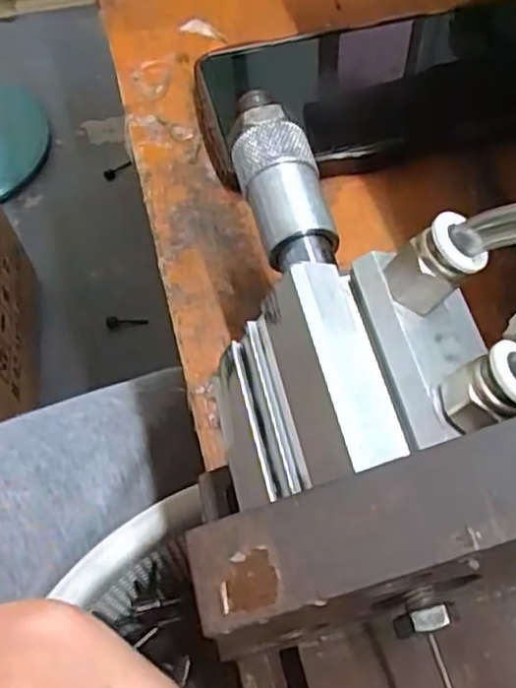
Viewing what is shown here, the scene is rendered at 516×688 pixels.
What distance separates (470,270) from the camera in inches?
5.63

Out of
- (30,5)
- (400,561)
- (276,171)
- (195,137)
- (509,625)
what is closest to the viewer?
(400,561)

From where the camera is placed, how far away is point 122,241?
3.847ft

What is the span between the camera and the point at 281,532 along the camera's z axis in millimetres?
126

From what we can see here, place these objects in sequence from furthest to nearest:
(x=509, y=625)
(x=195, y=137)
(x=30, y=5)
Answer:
(x=30, y=5)
(x=195, y=137)
(x=509, y=625)

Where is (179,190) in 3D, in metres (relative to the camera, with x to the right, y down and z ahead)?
(-0.033, -0.065, 0.290)

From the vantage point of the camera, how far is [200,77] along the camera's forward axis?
0.309 m

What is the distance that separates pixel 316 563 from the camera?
4.78 inches

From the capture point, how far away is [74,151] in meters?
1.268

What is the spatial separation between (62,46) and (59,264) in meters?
0.529

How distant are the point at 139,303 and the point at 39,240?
0.222m

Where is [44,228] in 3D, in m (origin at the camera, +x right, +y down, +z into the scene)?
(-0.367, -0.199, 1.195)

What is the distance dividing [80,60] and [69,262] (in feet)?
1.664

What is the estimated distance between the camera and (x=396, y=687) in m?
0.172

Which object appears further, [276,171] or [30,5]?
[30,5]

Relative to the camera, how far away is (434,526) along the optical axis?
0.118 metres

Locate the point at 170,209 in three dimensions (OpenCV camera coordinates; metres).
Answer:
(-0.036, -0.056, 0.285)

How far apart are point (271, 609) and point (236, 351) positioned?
7.3 cm

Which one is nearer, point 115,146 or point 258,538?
point 258,538

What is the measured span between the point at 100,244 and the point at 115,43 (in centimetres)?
85.9

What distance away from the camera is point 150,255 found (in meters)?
1.159

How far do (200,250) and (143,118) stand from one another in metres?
0.079

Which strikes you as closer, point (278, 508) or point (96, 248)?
point (278, 508)
